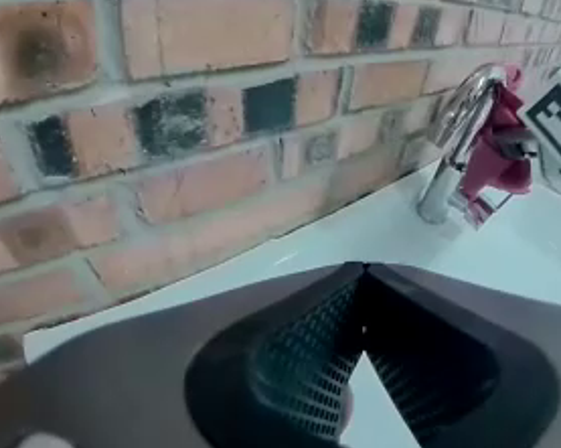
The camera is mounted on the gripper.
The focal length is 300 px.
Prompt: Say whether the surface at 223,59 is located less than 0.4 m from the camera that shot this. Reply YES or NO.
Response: YES

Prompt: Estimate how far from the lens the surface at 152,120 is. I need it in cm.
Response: 18.3 cm

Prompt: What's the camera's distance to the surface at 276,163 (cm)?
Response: 26.4 cm

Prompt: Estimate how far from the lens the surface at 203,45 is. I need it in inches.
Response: 6.4 in

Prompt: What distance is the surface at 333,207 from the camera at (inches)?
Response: 14.5 in

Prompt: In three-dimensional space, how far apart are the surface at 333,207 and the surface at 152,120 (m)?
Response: 0.237 m

